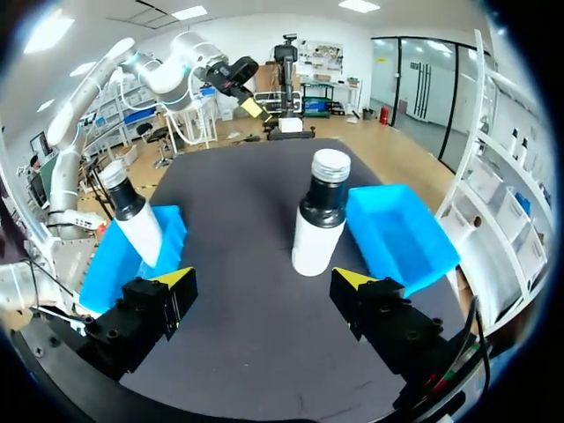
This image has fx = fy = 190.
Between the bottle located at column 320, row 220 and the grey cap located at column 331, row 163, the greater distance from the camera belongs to the bottle.
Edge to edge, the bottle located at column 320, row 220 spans 6 cm.
